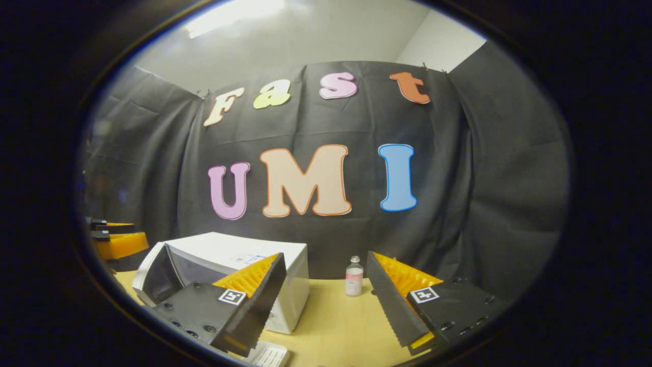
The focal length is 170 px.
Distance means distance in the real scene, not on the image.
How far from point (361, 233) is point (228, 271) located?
0.49 metres

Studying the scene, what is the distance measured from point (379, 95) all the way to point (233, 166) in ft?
2.60

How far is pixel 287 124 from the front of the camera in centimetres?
68.3

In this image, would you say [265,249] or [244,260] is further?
[265,249]

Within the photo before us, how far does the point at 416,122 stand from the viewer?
0.61 metres

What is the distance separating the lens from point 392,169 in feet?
2.01

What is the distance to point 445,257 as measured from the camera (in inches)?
23.50

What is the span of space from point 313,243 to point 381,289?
552 mm

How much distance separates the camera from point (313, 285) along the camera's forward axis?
529 millimetres

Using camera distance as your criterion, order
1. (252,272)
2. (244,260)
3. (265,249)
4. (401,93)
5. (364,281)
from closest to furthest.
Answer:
(252,272) → (244,260) → (265,249) → (364,281) → (401,93)

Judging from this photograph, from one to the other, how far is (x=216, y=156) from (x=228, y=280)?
85.1 cm

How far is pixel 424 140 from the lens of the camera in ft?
2.00

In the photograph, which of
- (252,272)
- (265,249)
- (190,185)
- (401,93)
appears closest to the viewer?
(252,272)

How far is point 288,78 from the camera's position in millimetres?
734

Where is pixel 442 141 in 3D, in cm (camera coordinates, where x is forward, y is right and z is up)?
(59.8, 54.4, 23.8)

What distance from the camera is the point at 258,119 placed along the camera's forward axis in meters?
0.71

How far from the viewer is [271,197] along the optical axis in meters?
0.65

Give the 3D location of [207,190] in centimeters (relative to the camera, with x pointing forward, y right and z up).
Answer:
(69.9, -62.3, -2.3)

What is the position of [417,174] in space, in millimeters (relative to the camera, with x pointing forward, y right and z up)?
(605, 378, 58)

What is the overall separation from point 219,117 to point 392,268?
1113 millimetres

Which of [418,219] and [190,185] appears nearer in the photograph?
[418,219]

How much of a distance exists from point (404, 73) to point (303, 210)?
99.4cm

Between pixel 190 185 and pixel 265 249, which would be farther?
pixel 190 185
